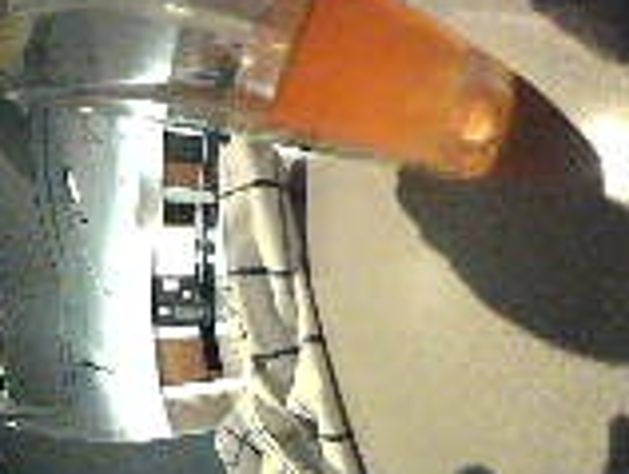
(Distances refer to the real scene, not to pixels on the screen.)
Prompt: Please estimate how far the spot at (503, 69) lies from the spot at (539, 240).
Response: Approximately 4.5 cm.

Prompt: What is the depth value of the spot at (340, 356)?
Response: About 16.1 cm from the camera.

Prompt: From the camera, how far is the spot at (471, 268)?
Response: 7.5 cm from the camera.

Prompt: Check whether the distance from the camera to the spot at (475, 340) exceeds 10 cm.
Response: no

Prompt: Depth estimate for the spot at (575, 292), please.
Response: Close to 4.6 cm.

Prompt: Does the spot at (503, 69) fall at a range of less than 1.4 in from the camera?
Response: no

